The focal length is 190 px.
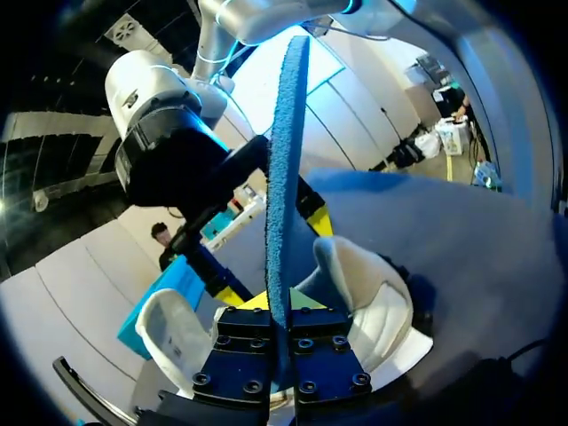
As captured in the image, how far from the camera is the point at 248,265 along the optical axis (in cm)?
50.4

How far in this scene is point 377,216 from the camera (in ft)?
0.939

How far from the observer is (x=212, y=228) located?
1.871 meters

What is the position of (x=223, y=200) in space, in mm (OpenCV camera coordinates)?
(-52, -15, 158)

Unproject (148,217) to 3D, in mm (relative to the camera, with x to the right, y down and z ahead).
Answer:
(-1995, 5, 2288)

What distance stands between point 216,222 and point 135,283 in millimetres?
1352

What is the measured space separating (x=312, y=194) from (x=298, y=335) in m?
0.101

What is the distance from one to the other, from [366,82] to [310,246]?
2.492m

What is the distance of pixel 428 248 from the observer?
0.166 meters

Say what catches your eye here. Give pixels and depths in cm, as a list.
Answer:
- insole (280, 203): 6.4 cm

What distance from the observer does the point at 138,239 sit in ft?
6.805

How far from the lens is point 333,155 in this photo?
208.4 cm

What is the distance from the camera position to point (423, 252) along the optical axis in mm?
168

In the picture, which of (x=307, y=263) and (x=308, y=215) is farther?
(x=307, y=263)

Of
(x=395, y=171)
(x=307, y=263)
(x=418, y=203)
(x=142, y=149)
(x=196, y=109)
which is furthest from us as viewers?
(x=395, y=171)

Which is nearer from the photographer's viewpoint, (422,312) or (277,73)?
(422,312)

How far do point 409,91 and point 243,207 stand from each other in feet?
9.465

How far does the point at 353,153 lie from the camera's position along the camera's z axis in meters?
2.064
